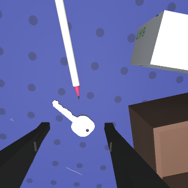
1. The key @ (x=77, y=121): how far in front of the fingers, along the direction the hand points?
Roughly 0.033 meters.
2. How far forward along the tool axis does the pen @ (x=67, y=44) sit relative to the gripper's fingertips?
0.028 meters or so.
